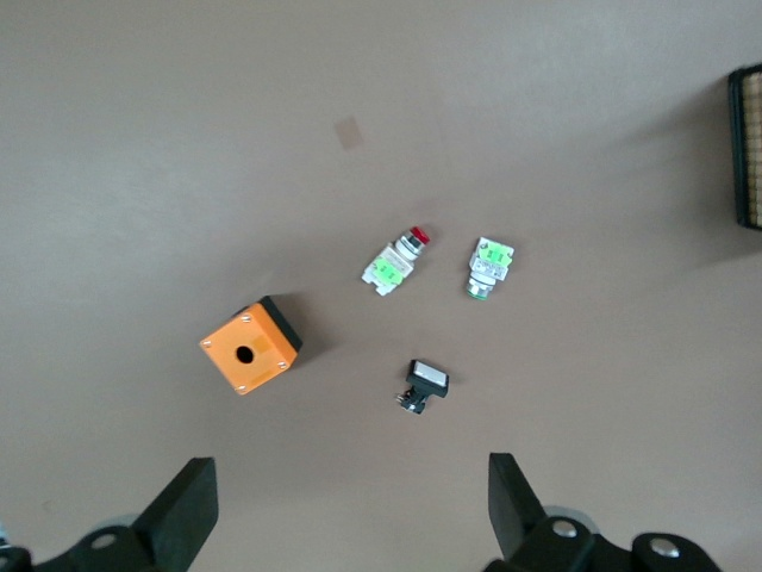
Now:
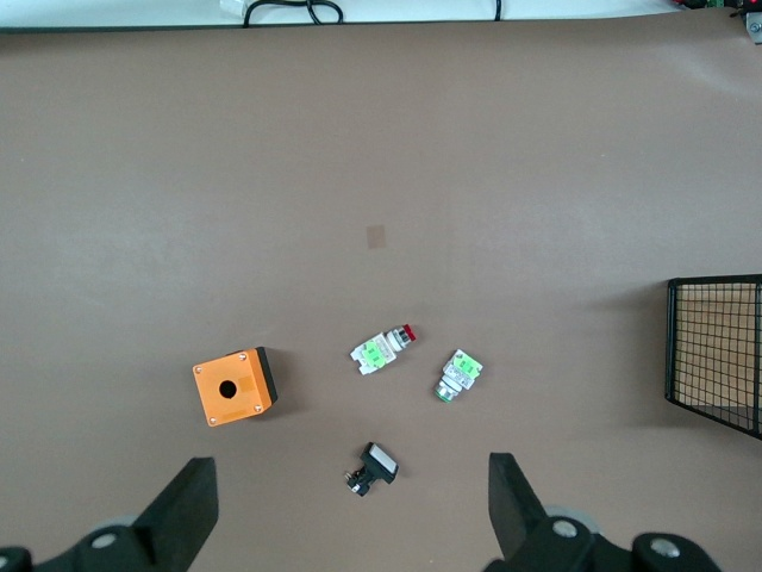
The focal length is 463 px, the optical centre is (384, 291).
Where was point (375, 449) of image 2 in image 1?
[419, 367]
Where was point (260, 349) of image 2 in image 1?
[265, 300]
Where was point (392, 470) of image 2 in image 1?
[442, 382]
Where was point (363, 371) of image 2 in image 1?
[382, 291]
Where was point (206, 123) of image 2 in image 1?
[101, 54]
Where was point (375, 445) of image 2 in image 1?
[418, 361]
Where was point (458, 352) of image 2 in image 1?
[482, 241]
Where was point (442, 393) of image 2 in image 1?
[475, 292]
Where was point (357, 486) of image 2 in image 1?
[412, 406]
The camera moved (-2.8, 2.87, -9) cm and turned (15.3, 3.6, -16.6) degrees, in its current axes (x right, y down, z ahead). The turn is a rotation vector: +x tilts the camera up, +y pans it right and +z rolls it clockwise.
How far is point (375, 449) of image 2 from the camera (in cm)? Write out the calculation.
Same point in image 1: (419, 367)
Lens distortion: small
Corrected for the turn = (419, 367) rotated by (-15.3, -3.6, 16.6) degrees = (348, 505)
Disparity in y = 505 − 449 = 56 px
Pixels from centre = 505 − 291 = 214 px
Depth = (focal length × move down − pixels from centre × move ahead) / disparity = (463 × 2.87 − 214 × (-9)) / 56 = (1328.81 − (-1926)) / 56 = 3254.81 / 56 = 58.1 cm
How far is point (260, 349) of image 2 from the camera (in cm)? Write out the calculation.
Same point in image 1: (265, 300)
Lens distortion: small
Corrected for the turn = (265, 300) rotated by (-15.3, -3.6, 16.6) degrees = (213, 386)
Disparity in x = 213 − 260 = -47 px
Pixels from centre = 213 − 384 = -171 px
Depth = (focal length × move right − pixels from centre × move ahead) / disparity = (463 × (-2.8) − (-171) × (-9)) / (-47) = (-1296.4 − 1539) / (-47) = -2835.4 / (-47) = 60.3 cm
